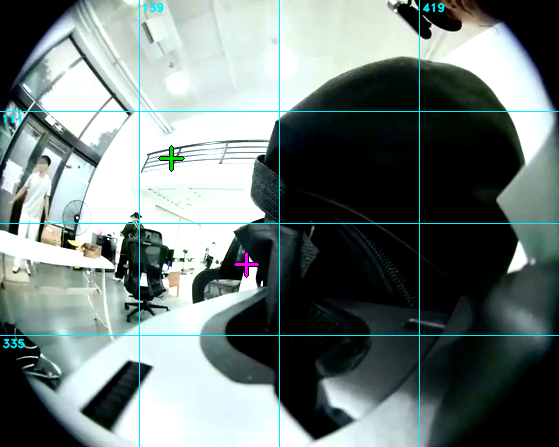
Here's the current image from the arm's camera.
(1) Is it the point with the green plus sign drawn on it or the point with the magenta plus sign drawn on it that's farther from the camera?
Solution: The point with the green plus sign drawn on it
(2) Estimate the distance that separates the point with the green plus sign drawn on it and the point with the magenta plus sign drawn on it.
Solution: About 13.5 feet
